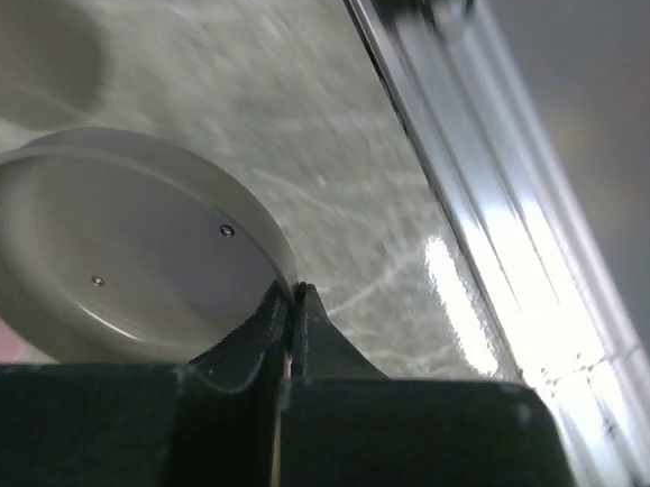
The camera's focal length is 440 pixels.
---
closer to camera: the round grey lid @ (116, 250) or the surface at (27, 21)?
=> the round grey lid @ (116, 250)
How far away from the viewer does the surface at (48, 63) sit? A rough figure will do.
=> 33 centimetres
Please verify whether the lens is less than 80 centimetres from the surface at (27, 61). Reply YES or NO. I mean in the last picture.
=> YES
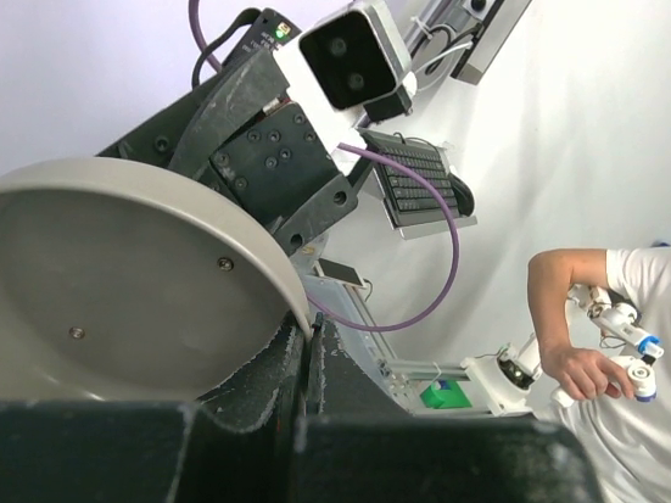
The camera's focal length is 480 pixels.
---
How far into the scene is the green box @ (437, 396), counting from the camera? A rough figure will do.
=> 99 centimetres
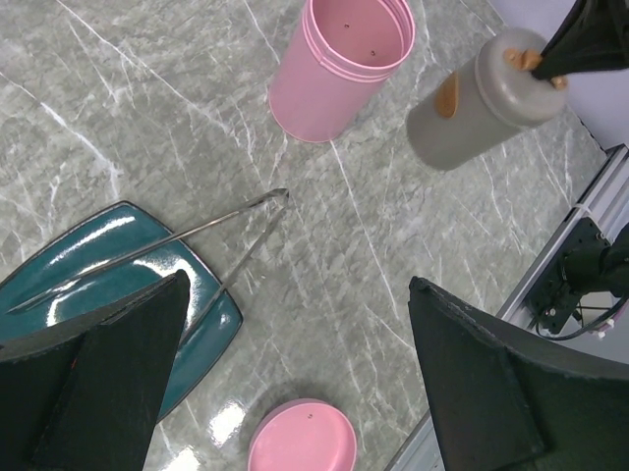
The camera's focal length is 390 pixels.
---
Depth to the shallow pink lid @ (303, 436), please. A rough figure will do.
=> 40 centimetres
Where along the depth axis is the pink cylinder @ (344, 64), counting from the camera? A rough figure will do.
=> 33 centimetres
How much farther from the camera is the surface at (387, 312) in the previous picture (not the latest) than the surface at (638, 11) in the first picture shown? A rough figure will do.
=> 99 centimetres
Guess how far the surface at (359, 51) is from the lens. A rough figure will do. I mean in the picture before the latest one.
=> 23 centimetres
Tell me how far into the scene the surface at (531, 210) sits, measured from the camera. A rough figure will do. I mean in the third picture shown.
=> 58 centimetres
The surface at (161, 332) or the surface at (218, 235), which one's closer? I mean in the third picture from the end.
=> the surface at (218, 235)
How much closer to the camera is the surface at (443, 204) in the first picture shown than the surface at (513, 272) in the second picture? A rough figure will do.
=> 105 centimetres
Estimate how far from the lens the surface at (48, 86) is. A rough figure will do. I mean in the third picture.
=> 39 centimetres
